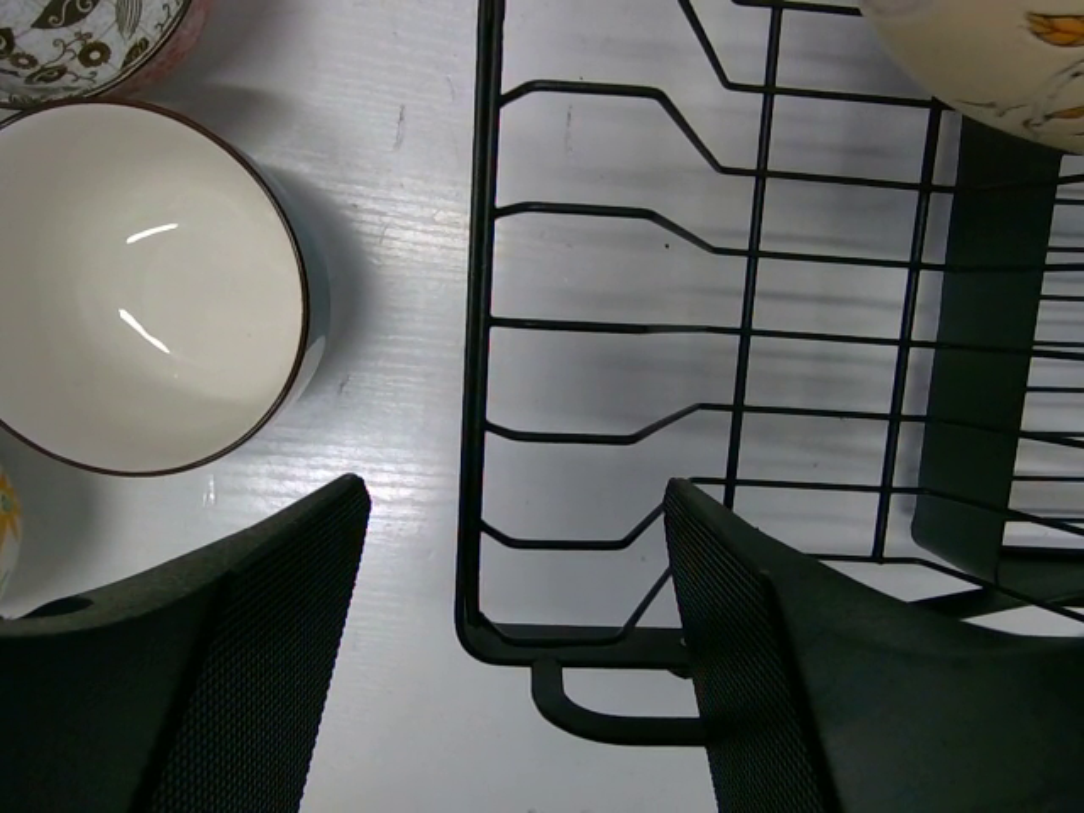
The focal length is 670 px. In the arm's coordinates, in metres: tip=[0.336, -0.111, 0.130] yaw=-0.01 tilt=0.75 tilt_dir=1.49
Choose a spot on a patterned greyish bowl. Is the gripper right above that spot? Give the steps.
Patterned greyish bowl: pixel (65, 49)
Spot straight below the gripper: (507, 414)
Gap right in the picture ~ -0.156 m
Gap up in the picture ~ 0.132 m
Picture right, in the arm's axes = (cos(yaw), sin(yaw)) = (cos(-0.01), sin(-0.01)) = (1.000, -0.010)
Picture up, in the arm's axes = (-sin(yaw), cos(yaw)) = (0.010, 1.000)
Move = gap right * picture right + gap up * picture up = -0.156 * (1.000, -0.010) + 0.132 * (0.010, 1.000) = (-0.155, 0.134) m
New position = tip + move = (0.336, -0.111) + (-0.155, 0.134) = (0.181, 0.023) m
Length of the move = sqrt((-0.155)**2 + 0.134**2) = 0.205 m
Lined up (within 0.02 m)? 0.205 >= 0.02, so no
